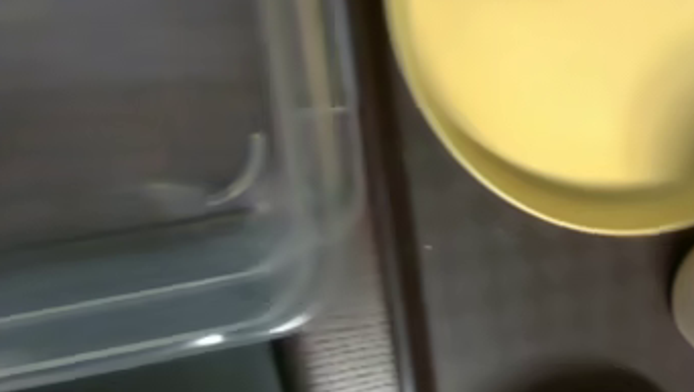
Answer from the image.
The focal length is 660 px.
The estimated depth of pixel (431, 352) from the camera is 0.260 m.
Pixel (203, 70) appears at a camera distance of 0.232 m.
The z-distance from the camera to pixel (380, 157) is 0.243 m.
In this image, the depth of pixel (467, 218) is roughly 0.251 m.
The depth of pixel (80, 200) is 0.237 m.
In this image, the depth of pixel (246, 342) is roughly 0.253 m.
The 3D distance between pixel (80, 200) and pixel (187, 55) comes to 0.062 m.
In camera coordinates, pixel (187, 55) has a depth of 0.231 m.
